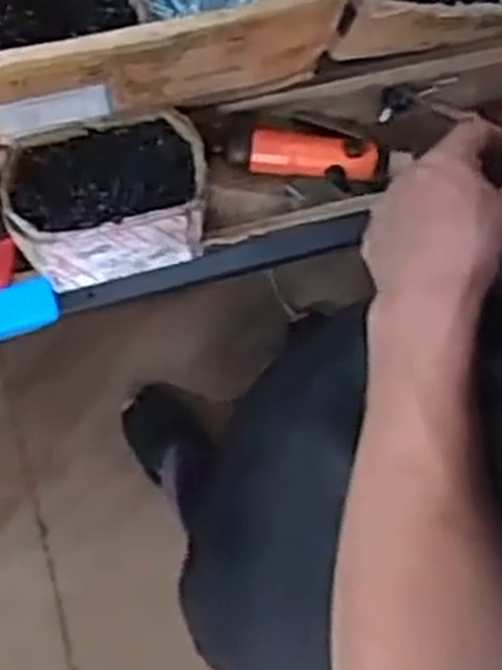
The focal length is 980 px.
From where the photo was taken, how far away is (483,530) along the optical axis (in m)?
0.465

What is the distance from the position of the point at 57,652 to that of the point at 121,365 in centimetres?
42.5

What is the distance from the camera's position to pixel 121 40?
28.22 inches

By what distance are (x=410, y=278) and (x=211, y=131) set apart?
17.39 inches

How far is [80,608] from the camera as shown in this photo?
1.494 meters

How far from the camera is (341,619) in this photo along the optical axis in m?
0.452

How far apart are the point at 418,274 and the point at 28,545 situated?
43.64 inches

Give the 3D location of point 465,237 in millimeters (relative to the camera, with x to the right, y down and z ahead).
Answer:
(111, -52, 523)

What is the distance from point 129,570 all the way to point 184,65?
3.015ft

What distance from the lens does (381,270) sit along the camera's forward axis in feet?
1.848

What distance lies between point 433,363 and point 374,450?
0.167 feet

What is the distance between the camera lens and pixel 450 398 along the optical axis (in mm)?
485

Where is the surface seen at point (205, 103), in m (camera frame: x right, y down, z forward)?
(-0.041, -0.212, 0.881)

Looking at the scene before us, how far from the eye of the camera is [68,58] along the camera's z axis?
716 mm

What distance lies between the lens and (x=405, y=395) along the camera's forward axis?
19.58 inches

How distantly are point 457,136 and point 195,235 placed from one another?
301mm

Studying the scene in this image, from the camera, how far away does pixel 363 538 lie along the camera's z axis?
1.535 feet

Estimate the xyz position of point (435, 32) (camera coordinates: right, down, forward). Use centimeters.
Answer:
(15.8, -25.9, 82.8)
